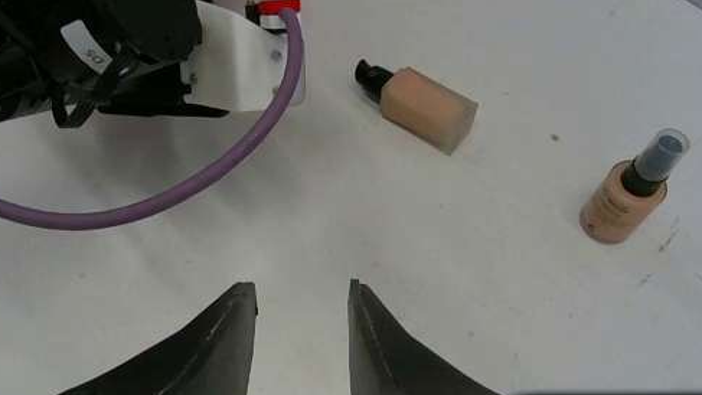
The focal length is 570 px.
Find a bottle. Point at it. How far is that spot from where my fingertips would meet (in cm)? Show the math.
Where the fingertips would meet: pixel (300, 297), depth ≈ 14.9 cm
Bottle: pixel (630, 193), depth ≈ 35.6 cm
Forward = object depth − fingertip depth = 35.6 − 14.9 = 20.7 cm
Right of the fingertips ≈ 20.1 cm
Down from the fingertips ≈ -4.3 cm
Total distance = √(forward² + right² + down²) = √(20.7² + 20.1² + (-4.3)²) = 29.2 cm
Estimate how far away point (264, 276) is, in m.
0.388
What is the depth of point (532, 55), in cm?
48.4
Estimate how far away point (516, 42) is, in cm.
49.1
